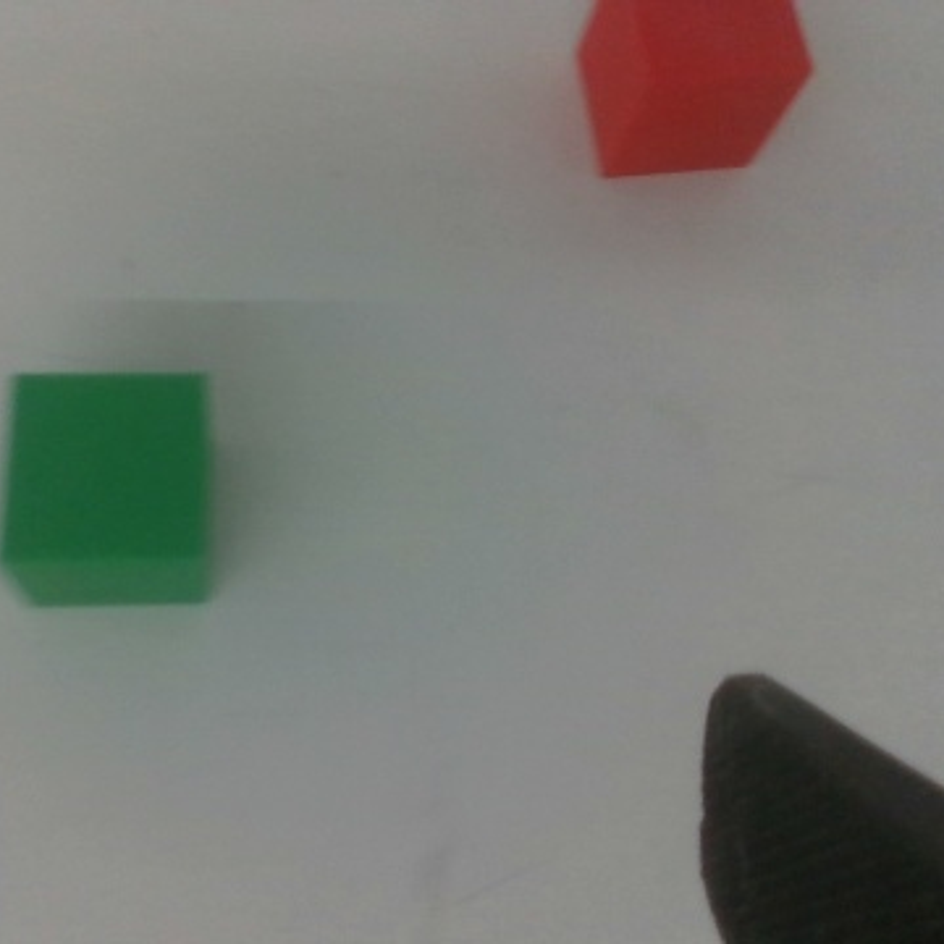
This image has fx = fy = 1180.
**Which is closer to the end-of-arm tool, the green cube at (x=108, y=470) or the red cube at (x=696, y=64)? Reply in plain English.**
The green cube — that one's closer.

